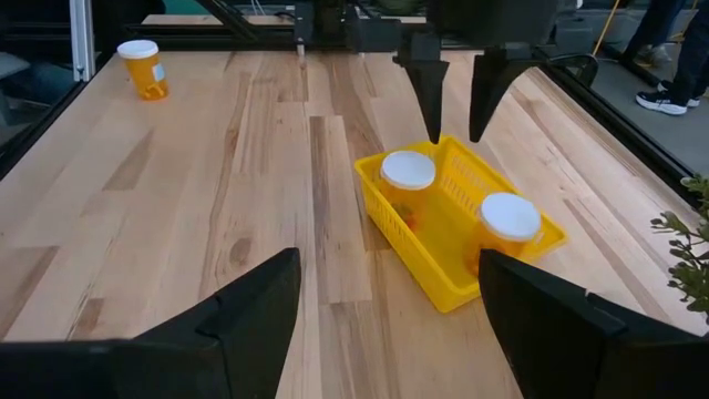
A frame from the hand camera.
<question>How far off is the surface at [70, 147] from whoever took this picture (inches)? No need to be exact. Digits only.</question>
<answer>16</answer>
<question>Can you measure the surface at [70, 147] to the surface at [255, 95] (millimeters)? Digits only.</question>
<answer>230</answer>
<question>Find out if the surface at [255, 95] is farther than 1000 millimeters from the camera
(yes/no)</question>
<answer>no</answer>
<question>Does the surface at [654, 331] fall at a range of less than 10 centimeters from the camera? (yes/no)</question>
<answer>yes</answer>
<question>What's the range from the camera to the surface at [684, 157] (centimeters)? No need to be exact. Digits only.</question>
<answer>188</answer>
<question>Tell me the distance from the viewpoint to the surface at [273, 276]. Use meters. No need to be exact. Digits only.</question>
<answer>0.09</answer>
